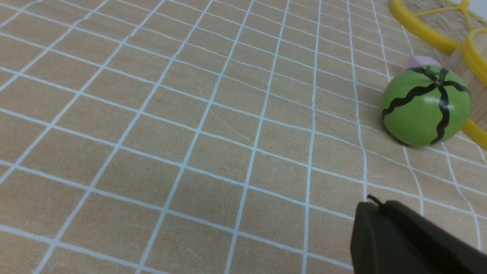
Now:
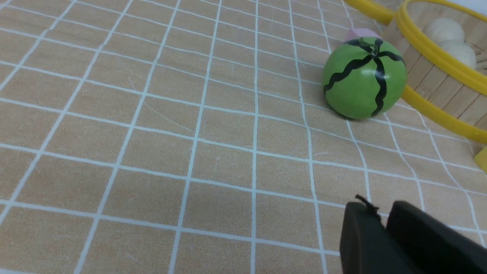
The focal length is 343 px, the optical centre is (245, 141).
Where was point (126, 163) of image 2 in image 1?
[191, 164]
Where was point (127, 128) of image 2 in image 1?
[194, 132]
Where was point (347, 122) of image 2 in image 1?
[404, 148]
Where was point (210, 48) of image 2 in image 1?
[272, 65]
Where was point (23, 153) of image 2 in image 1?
[102, 146]
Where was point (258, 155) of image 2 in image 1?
[312, 171]
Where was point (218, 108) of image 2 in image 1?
[277, 122]
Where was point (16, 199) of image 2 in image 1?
[95, 186]
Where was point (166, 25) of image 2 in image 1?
[233, 40]
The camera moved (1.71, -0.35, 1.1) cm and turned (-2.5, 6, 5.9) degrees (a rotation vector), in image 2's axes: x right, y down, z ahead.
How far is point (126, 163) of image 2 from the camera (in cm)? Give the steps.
In image 1: (191, 164)
Lens distortion: small
Corrected for the turn = (191, 164) rotated by (2.5, -6, -5.9) degrees = (156, 157)
Disparity in x = 156 − 126 = 30 px
Pixels from centre = 156 − 245 = -89 px
Depth = (focal length × move right − pixels from centre × move ahead) / disparity = (343 × 1.71 − (-89) × 1.1) / 30 = (586.53 − (-97.9)) / 30 = 684.43 / 30 = 22.8 cm
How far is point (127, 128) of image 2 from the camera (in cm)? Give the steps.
In image 1: (194, 132)
Lens distortion: small
Corrected for the turn = (194, 132) rotated by (2.5, -6, -5.9) degrees = (155, 124)
Disparity in x = 155 − 127 = 28 px
Pixels from centre = 155 − 245 = -90 px
Depth = (focal length × move right − pixels from centre × move ahead) / disparity = (343 × 1.71 − (-90) × 1.1) / 28 = (586.53 − (-99)) / 28 = 685.53 / 28 = 24.5 cm
